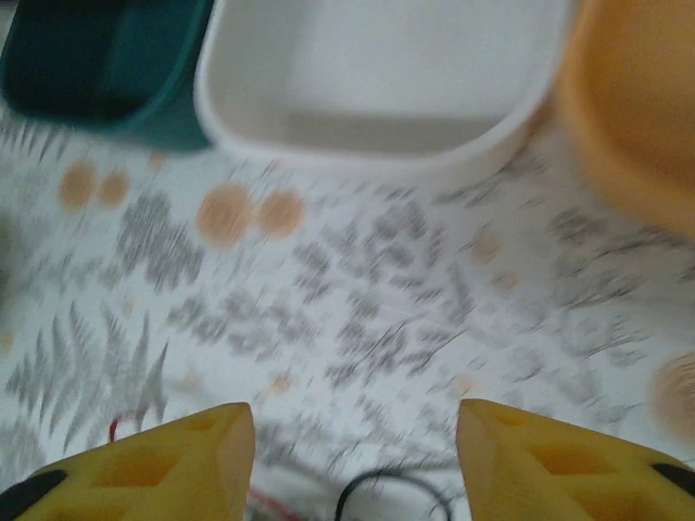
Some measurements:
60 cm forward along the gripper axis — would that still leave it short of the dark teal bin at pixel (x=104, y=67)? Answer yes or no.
no
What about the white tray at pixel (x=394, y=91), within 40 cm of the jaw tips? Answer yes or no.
yes
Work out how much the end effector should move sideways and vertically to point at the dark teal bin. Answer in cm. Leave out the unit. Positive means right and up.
(-18.9, +6.9)
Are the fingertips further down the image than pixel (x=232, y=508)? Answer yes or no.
no
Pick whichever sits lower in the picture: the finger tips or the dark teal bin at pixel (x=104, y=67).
the finger tips
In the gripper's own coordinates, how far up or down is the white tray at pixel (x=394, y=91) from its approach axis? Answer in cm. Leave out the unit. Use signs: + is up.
+5.7
